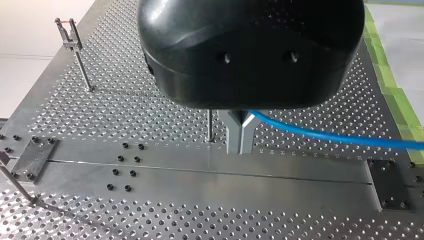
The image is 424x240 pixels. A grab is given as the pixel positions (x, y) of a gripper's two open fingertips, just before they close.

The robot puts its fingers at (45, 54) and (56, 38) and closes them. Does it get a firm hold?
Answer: No

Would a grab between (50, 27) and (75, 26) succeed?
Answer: No

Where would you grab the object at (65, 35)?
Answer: [[55, 35], [81, 34]]

